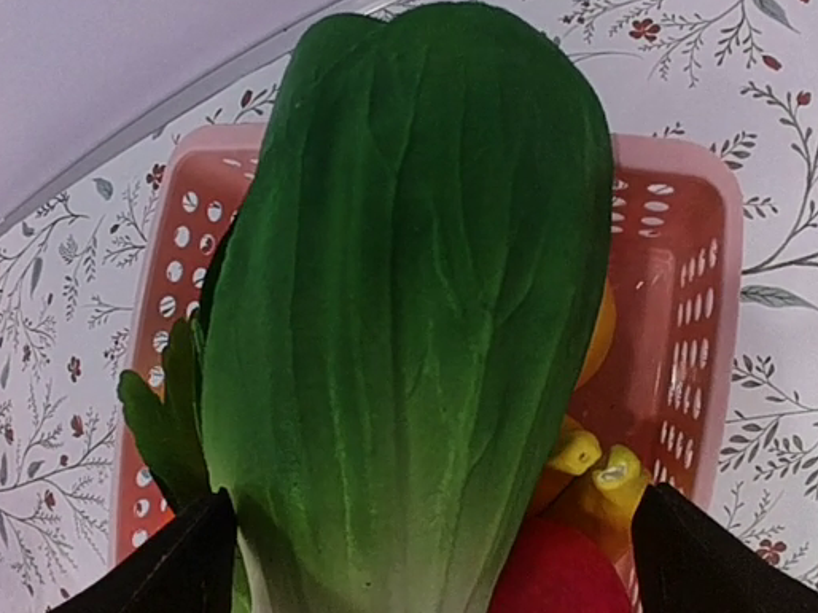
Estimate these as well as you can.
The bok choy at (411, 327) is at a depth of 8.5 centimeters.
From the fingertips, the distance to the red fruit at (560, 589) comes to 4.8 centimeters.
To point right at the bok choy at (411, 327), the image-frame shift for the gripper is up.
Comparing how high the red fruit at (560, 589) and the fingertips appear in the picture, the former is lower.
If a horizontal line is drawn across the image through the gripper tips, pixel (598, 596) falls below it.
